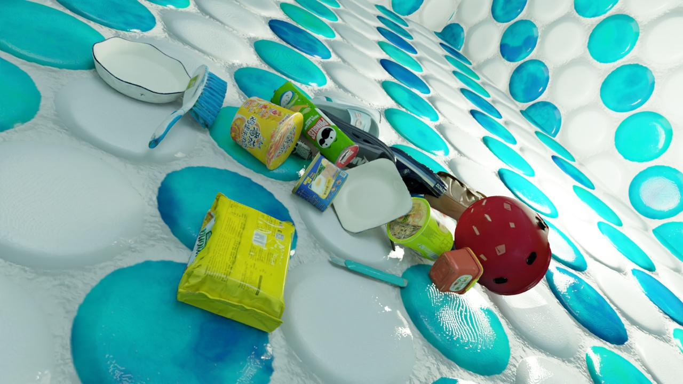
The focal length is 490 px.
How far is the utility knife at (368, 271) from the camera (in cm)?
95.4
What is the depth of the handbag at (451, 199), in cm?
132.8
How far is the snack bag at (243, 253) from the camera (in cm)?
77.7
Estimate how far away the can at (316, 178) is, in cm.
104.2
